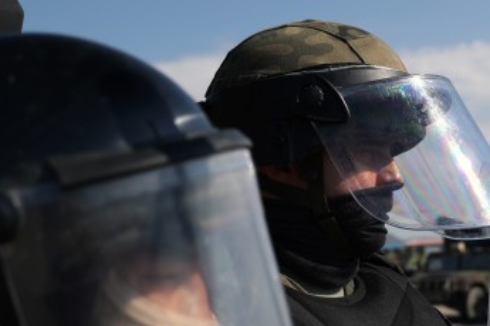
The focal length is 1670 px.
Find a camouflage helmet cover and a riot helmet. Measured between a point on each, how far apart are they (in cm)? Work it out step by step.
Camouflage helmet cover: at (294, 84), depth ≈ 205.0 cm
Riot helmet: at (362, 125), depth ≈ 203.5 cm
Difference across the image ≈ 9.8 cm
Depth difference = 205.0 − 203.5 = 1.5 cm
Total distance = √(difference across the image² + depth difference²) = √(9.8² + 1.5²) = 9.9 cm
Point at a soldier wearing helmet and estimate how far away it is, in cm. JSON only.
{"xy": [344, 284], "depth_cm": 208.2}
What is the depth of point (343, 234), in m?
2.036
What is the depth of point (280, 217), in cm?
206.3
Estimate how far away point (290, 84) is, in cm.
205.2
